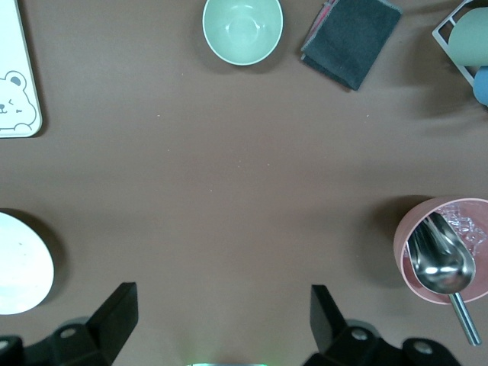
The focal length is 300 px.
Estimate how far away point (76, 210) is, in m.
0.56
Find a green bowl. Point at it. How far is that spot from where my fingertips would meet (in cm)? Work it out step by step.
Where the fingertips would meet: at (226, 291), depth ≈ 16.4 cm
Green bowl: at (242, 30), depth ≈ 46.7 cm
Forward = object depth − fingertip depth = 46.7 − 16.4 = 30.3 cm
Right of the fingertips ≈ 0.6 cm
Down from the fingertips ≈ -30.5 cm
Straight-line distance = √(forward² + right² + down²) = √(30.3² + 0.6² + (-30.5)²) = 43.0 cm
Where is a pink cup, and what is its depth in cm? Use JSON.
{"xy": [473, 207], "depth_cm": 51.7}
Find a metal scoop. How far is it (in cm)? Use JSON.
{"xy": [444, 267], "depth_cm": 50.2}
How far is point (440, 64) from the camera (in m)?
0.49
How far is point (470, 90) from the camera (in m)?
0.50
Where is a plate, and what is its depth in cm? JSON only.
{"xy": [26, 261], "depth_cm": 57.9}
